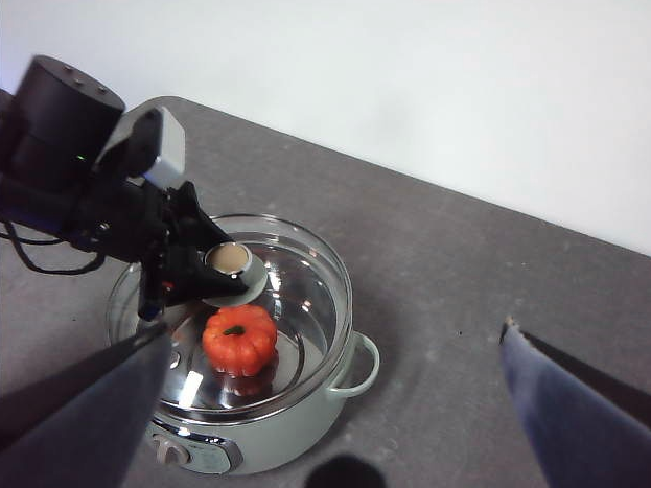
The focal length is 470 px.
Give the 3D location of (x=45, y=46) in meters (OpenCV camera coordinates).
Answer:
(-0.676, -0.478, 1.157)

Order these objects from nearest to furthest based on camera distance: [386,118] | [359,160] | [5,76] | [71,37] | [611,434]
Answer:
[611,434]
[386,118]
[359,160]
[71,37]
[5,76]

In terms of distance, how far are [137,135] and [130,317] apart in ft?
0.709

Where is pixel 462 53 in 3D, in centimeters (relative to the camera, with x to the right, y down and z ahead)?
(20.2, -28.1, 69.5)

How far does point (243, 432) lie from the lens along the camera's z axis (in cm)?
41.4

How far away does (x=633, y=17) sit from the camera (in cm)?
56.3

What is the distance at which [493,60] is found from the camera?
678mm

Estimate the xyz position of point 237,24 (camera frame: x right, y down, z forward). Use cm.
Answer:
(-15.8, -39.6, 85.8)

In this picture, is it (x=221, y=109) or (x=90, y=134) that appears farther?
(x=221, y=109)

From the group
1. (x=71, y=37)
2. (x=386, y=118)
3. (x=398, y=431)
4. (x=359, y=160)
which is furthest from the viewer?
(x=71, y=37)

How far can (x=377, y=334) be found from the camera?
63.1 cm

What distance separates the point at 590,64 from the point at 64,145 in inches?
24.76

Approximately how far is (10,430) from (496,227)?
783 millimetres

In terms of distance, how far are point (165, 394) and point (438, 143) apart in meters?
0.582

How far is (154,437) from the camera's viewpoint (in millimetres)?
437

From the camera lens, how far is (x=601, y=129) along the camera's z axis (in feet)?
2.176

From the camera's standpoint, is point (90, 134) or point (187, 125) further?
point (187, 125)

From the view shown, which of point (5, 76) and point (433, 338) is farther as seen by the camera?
point (5, 76)

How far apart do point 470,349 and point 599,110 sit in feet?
1.238

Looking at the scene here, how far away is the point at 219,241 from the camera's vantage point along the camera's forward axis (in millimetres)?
463

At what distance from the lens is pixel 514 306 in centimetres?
66.7

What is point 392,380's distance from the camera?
1.914ft

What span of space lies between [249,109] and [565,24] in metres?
0.596
